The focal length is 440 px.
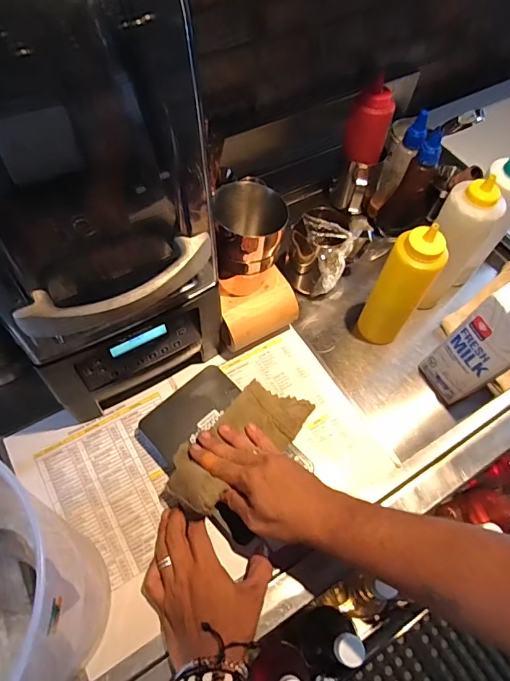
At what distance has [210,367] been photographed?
580mm

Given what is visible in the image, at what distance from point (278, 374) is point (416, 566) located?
29.9cm

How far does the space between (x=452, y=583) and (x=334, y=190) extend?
636 mm

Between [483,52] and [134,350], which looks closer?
[134,350]

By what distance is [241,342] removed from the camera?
0.58m

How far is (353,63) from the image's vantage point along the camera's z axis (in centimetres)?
77.1

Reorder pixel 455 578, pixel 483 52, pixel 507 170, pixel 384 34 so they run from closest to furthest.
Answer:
pixel 455 578 → pixel 507 170 → pixel 384 34 → pixel 483 52

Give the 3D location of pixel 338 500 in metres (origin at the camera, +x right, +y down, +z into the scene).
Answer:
(0.083, 0.159, 0.440)

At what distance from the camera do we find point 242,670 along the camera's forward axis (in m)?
0.40

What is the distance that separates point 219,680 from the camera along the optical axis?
0.38 metres

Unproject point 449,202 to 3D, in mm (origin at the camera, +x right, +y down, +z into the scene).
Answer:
(247, -175, 558)

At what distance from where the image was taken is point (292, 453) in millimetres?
537

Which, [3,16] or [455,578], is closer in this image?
[455,578]

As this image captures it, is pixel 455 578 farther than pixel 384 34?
No

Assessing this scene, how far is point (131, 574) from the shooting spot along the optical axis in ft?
1.58

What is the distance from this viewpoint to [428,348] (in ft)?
2.22

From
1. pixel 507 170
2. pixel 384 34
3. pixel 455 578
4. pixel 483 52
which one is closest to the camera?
pixel 455 578

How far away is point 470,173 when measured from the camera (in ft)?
2.28

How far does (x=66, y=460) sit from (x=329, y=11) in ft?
2.42

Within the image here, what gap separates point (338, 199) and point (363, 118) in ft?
0.50

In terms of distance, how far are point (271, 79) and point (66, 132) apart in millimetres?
379

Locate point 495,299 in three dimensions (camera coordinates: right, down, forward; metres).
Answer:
(0.262, -0.045, 0.479)

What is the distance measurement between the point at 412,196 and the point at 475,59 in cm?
50.3
